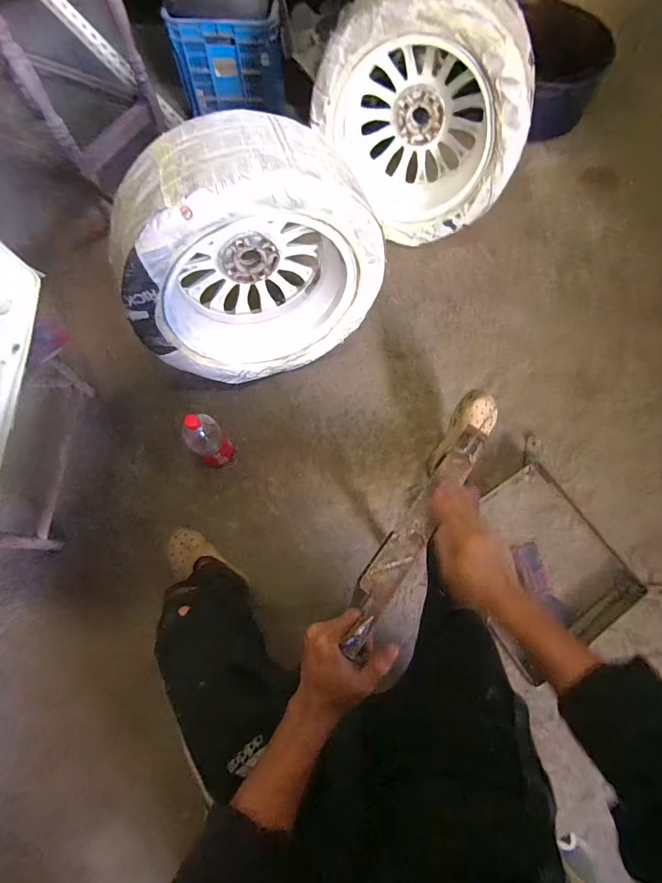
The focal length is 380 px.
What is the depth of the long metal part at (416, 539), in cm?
45.6
